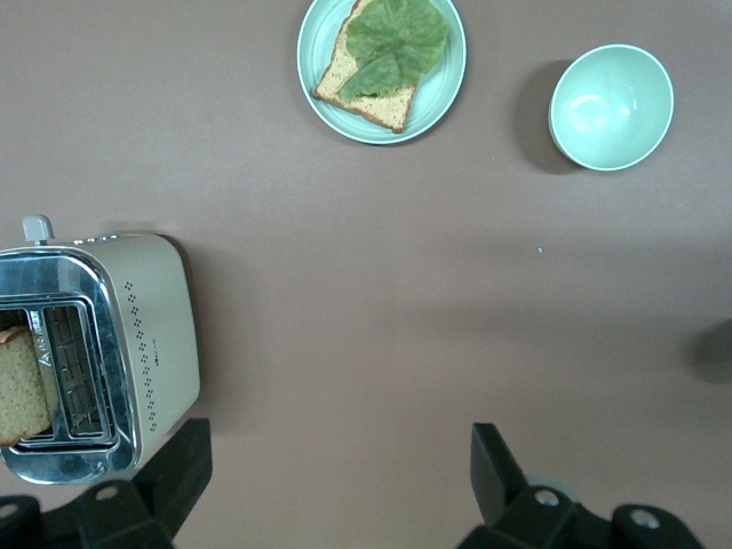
1. What's the depth to the point at <383, 134>?
A. 773 mm
B. 547 mm
C. 387 mm
D. 1092 mm
B. 547 mm
2. What's the range from the camera to the point at <291, 431>?
A. 637 mm
B. 310 mm
A. 637 mm
3. Estimate how far the point at <331, 352> lies from the point at <317, 200> in the physical scene.
A. 807 mm
B. 207 mm
C. 1591 mm
D. 409 mm
B. 207 mm
